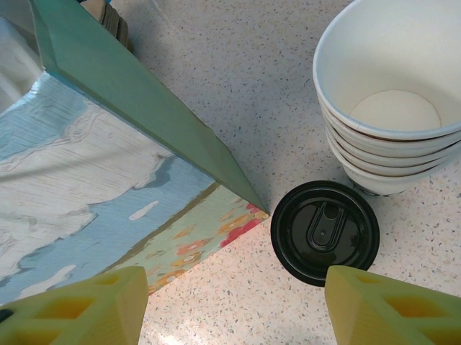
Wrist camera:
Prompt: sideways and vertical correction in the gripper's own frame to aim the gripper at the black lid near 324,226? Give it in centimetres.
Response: Right 8.2 cm, down 8.2 cm.

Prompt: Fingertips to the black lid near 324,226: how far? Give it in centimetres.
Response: Approximately 18.2 cm.

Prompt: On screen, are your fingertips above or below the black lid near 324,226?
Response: Below.

